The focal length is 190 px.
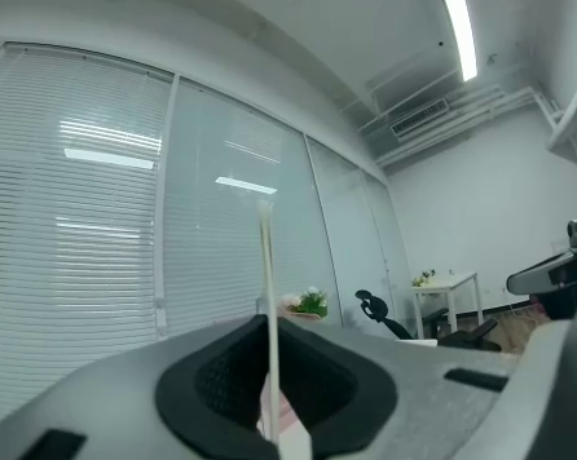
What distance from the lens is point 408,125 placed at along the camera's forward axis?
9.332 ft

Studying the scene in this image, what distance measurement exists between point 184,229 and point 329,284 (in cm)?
97.3

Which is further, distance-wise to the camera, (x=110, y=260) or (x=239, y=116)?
(x=239, y=116)

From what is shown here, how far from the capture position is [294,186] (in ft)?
4.319

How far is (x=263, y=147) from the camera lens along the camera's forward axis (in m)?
1.204

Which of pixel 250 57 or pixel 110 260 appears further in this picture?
pixel 250 57

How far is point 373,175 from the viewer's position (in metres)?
2.871

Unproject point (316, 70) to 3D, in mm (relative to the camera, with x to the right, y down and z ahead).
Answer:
(404, -2081, 2115)

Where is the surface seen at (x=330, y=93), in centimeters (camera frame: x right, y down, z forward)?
(65.7, -201.4, 252.1)

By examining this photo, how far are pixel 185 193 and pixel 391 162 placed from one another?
3603 mm

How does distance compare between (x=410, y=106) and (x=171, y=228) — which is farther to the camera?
(x=410, y=106)

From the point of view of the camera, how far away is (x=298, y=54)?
1865mm

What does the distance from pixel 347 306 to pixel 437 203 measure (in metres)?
2.732

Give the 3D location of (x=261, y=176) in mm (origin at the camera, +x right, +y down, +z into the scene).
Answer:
(-155, -319, 1119)

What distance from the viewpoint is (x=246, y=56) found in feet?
4.692

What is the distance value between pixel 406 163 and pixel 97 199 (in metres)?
4.140

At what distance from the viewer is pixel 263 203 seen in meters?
1.027

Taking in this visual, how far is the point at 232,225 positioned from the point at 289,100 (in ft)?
4.953

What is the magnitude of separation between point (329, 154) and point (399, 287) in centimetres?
192.7

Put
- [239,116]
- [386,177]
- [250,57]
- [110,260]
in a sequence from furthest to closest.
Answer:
[386,177] → [250,57] → [239,116] → [110,260]

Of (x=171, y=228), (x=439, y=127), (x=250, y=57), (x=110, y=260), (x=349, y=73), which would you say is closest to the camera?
(x=110, y=260)

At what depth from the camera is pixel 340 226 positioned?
5.326ft

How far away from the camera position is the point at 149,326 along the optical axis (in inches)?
20.84
